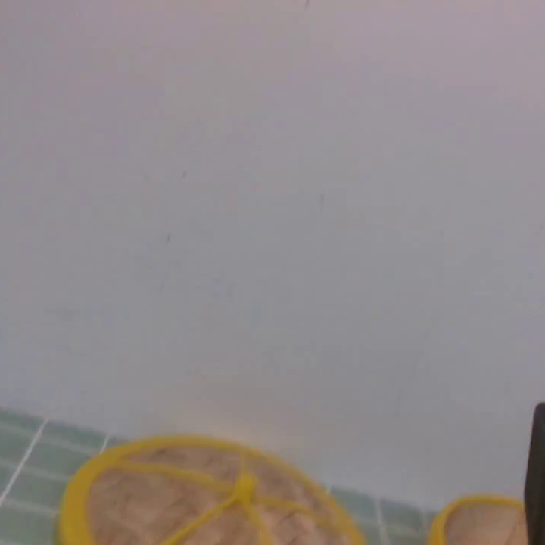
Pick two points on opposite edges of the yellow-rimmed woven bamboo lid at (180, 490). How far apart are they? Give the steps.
True size ~ 20.4 cm
Opposite edges: (66, 490), (324, 490)
Size in pixels = 324 - 66 = 258 px
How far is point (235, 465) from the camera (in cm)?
52.5
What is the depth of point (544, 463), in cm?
9.4
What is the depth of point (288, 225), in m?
0.530
